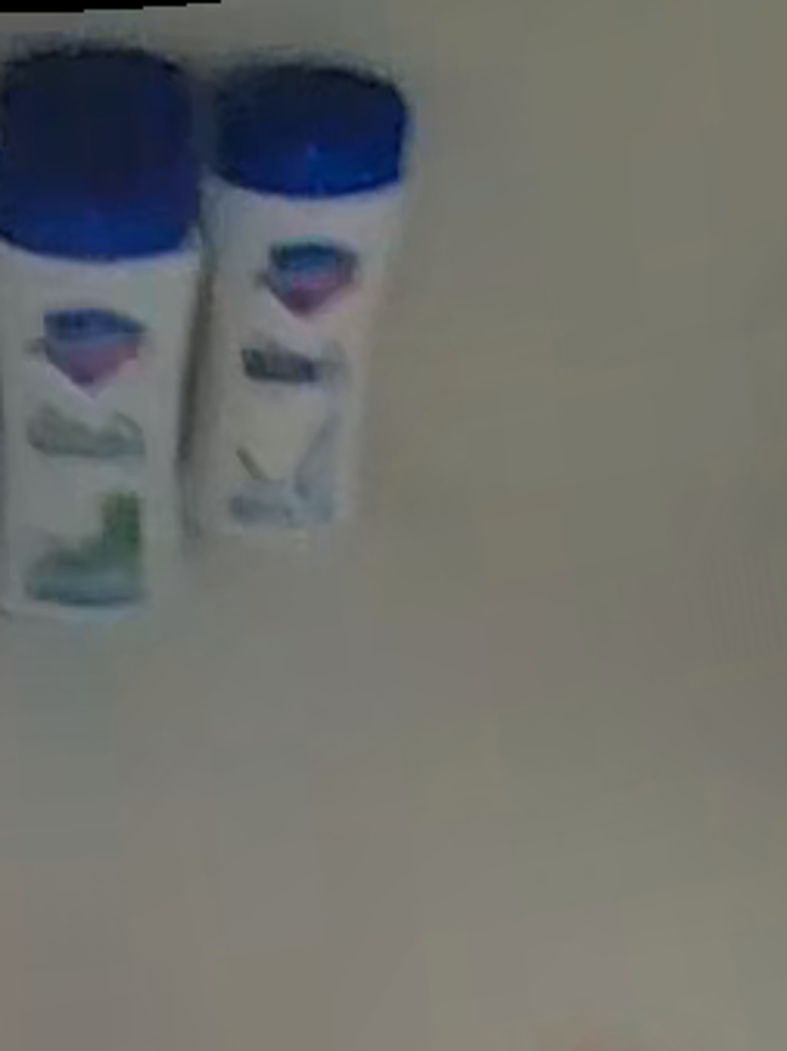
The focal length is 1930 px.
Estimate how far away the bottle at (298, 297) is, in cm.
57.8
